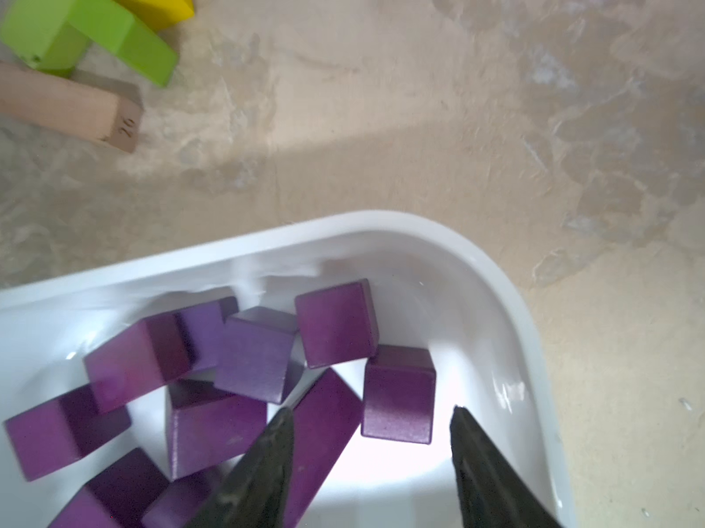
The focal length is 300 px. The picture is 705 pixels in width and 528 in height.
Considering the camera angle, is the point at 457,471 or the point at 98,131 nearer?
the point at 457,471

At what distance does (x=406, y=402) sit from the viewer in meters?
0.122

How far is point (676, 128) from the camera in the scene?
13.2cm

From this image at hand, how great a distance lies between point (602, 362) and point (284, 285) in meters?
0.164

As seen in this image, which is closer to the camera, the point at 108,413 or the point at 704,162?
the point at 704,162

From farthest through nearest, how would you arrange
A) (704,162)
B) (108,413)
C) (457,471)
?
(108,413)
(704,162)
(457,471)

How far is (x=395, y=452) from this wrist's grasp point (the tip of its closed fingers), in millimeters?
73

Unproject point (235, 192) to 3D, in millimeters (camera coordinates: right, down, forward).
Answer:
(-62, -36, 165)

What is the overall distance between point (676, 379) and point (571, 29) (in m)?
0.168

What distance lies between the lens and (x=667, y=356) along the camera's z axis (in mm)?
134

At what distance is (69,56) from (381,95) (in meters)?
0.170

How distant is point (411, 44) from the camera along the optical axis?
150mm

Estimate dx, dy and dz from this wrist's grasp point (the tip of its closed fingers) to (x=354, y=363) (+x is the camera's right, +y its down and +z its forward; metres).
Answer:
(-0.006, -0.001, 0.061)

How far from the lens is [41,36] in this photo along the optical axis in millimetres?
162

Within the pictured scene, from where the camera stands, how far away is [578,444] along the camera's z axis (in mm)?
141

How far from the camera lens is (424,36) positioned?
149 millimetres

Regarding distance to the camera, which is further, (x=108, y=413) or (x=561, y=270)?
(x=108, y=413)

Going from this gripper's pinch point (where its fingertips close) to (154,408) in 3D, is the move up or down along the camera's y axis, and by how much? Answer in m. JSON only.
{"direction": "down", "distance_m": 0.025}

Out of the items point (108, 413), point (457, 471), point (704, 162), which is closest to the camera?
point (457, 471)

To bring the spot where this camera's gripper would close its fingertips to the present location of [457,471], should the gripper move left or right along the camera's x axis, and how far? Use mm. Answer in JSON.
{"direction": "right", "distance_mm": 25}

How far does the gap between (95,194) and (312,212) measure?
0.407ft

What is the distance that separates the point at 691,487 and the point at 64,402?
11.86 inches

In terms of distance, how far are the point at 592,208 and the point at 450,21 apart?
113 millimetres

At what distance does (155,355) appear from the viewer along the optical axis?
0.442 feet

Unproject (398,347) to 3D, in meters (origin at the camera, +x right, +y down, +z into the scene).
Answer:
(0.023, 0.039, 0.146)

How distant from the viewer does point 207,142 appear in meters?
0.166

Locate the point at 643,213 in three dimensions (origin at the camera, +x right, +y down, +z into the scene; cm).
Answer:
(14.2, -2.3, 13.4)
